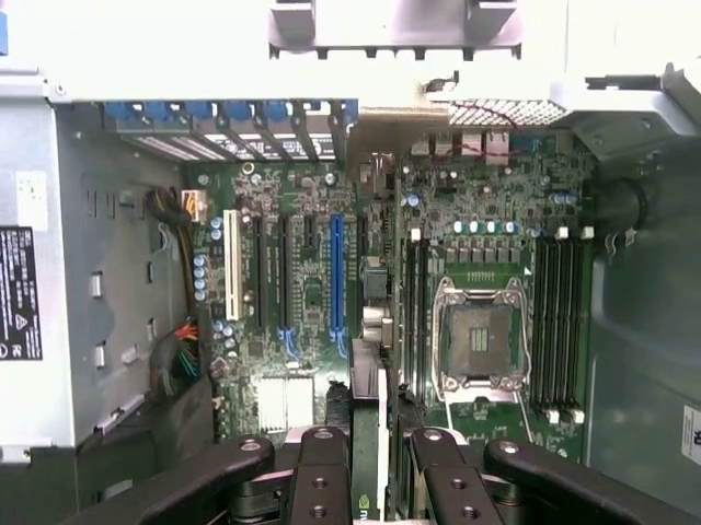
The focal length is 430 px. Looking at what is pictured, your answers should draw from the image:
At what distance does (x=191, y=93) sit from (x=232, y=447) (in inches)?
6.08

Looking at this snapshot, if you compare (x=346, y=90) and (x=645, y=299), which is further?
(x=645, y=299)

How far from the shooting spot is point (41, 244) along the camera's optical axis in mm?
199

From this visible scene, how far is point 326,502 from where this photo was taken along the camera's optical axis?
0.256 ft

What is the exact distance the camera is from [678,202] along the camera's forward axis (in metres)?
0.25

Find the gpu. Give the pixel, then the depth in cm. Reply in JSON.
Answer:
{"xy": [369, 420], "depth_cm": 12.8}

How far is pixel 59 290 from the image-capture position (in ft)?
0.66

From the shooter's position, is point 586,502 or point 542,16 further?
point 542,16

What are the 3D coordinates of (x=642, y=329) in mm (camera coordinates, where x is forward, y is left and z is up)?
(288, -197, -42)

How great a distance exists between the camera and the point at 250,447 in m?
0.10

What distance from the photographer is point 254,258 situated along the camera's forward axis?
34.4 centimetres

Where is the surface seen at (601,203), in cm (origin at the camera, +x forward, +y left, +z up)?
(33.2, -19.6, 5.0)

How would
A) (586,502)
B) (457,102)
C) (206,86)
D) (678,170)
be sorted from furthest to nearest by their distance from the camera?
1. (678,170)
2. (457,102)
3. (206,86)
4. (586,502)

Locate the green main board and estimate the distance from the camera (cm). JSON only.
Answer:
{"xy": [301, 201], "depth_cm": 34.2}

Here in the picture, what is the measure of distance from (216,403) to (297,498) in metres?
0.30

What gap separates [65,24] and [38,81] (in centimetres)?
21.5

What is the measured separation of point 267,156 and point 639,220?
0.26 metres

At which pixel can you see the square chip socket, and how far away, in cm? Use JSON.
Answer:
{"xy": [479, 334], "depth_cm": 34.9}

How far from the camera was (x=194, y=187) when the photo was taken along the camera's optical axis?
34.0cm

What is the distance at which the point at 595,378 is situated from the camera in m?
0.34
